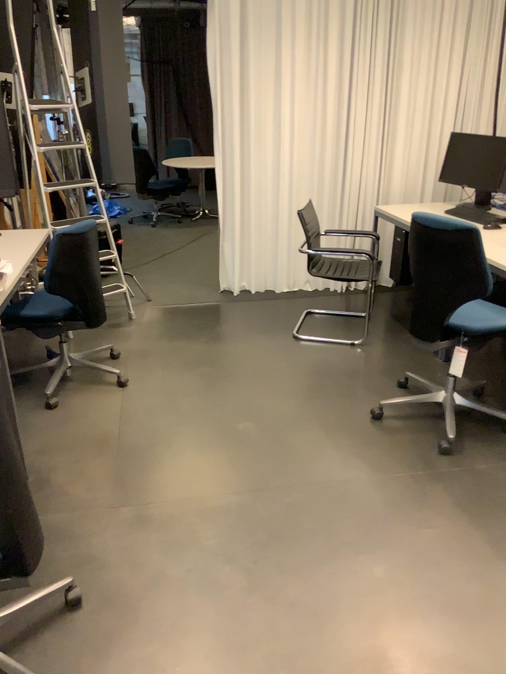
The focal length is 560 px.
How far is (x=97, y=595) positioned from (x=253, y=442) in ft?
3.35

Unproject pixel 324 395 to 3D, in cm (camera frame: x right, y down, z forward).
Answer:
(39, 36, 305)

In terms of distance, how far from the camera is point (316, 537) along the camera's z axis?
2047 mm

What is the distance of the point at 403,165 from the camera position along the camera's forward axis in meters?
4.39

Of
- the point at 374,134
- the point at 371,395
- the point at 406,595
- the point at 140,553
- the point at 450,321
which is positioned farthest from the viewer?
the point at 374,134

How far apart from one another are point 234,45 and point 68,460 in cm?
303

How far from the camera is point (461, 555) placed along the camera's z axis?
1.95m

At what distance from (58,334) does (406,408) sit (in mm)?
1925

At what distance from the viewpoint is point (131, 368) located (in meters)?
3.33

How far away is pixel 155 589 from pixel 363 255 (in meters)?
2.79

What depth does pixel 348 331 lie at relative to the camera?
3.87 metres

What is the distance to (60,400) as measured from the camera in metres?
2.98

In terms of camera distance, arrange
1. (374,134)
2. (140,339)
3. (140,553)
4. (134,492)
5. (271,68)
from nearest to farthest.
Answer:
(140,553) < (134,492) < (140,339) < (271,68) < (374,134)

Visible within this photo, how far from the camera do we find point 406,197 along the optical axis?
4.48 m

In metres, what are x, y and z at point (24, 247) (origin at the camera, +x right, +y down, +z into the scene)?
(-1.32, -0.48, 3.23)

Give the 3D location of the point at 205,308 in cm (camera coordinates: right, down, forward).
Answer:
(-36, -17, 431)

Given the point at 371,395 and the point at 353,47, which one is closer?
the point at 371,395

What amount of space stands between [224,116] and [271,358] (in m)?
1.88

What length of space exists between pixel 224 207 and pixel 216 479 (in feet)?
8.42

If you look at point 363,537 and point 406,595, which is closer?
point 406,595

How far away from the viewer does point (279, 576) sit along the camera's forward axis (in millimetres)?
1874

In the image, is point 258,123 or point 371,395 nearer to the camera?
point 371,395

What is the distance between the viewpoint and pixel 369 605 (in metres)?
1.76
